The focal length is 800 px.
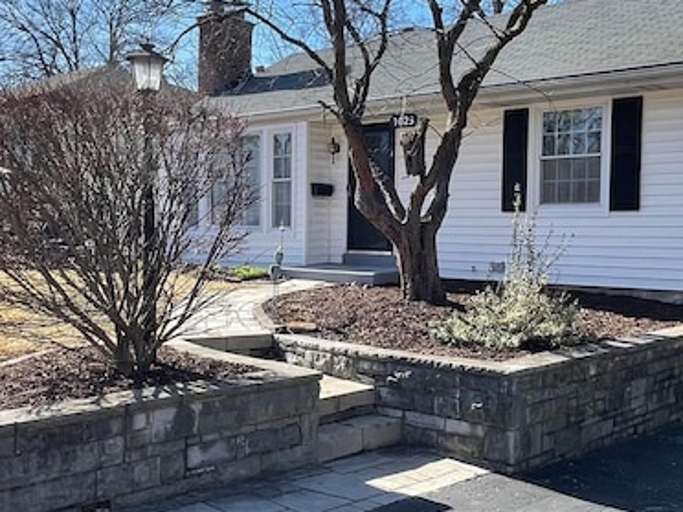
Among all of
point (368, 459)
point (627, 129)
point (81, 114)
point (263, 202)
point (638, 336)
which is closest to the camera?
point (81, 114)

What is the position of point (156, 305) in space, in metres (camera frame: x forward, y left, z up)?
(5.12, 1.18, -0.32)

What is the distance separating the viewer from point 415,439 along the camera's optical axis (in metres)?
6.08

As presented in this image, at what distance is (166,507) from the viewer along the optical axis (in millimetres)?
4377

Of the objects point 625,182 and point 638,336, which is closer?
point 638,336

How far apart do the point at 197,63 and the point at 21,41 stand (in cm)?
2450

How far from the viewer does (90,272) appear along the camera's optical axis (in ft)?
15.5

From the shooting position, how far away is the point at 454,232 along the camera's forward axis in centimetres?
1132

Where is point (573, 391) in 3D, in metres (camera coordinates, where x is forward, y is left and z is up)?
(6.14, -1.78, -1.04)

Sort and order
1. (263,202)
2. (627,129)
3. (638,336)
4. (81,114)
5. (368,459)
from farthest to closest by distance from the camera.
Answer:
(263,202)
(627,129)
(638,336)
(368,459)
(81,114)

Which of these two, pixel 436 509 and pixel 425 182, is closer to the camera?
pixel 436 509

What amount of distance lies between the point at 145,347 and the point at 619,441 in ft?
13.1

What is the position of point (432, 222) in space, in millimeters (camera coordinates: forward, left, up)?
(8692, -979, 354)

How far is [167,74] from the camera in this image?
359 inches

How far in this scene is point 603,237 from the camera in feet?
32.9

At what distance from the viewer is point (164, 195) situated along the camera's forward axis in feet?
16.5

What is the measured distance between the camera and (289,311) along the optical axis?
8390 mm

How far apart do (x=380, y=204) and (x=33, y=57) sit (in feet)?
99.3

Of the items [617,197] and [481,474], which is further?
[617,197]

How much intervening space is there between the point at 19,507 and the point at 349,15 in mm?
6861

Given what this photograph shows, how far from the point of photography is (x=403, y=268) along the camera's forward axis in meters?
8.80

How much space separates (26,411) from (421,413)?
301 cm

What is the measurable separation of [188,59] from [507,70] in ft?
15.0
